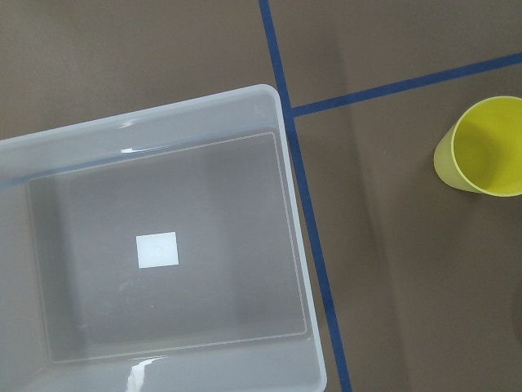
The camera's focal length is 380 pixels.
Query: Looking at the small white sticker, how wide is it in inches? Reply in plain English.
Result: For the small white sticker, the width is 1.7 inches.
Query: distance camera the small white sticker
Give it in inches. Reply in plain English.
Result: The small white sticker sits 16.0 inches from the camera.
